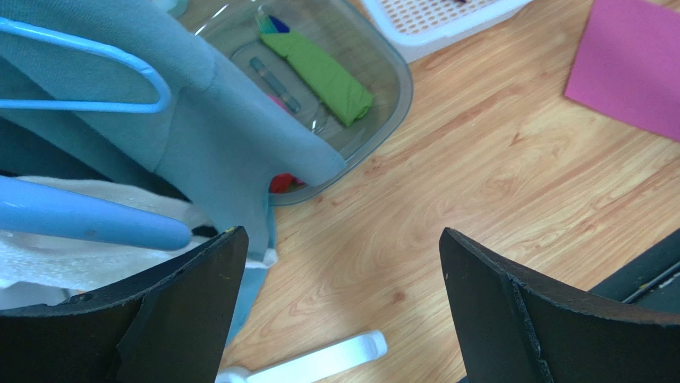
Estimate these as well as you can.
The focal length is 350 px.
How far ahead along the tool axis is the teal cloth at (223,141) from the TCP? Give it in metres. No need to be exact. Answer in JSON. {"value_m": 0.08}
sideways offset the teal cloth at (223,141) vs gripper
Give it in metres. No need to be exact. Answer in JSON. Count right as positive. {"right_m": -0.08}
